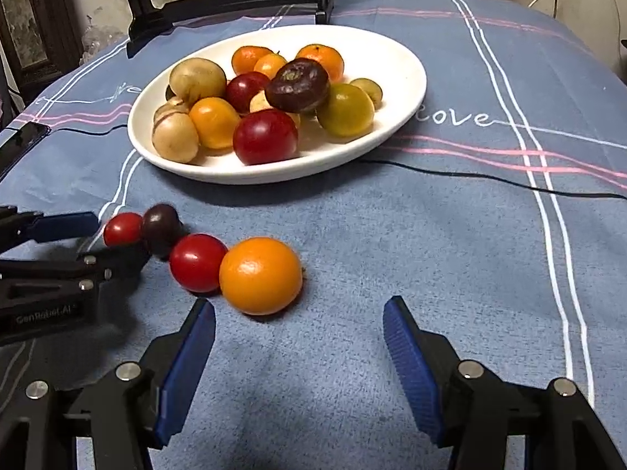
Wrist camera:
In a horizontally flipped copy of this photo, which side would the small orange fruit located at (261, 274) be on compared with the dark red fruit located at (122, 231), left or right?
left
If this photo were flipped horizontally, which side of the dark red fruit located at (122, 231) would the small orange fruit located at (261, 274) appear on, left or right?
left
